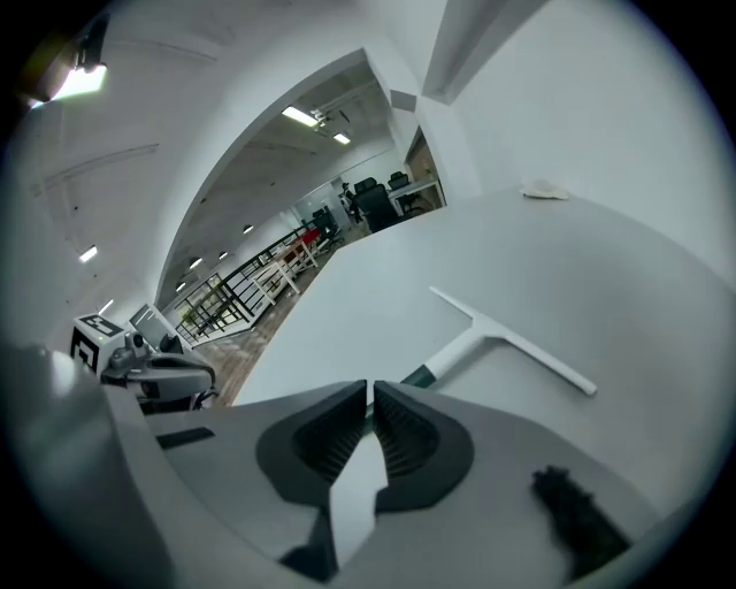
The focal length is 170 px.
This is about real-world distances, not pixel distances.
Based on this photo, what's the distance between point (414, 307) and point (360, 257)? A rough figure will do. 0.41 metres
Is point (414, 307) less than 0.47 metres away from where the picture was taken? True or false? true
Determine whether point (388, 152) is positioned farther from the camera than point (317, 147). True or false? true
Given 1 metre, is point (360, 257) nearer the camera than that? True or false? true
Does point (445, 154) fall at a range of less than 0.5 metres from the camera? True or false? false
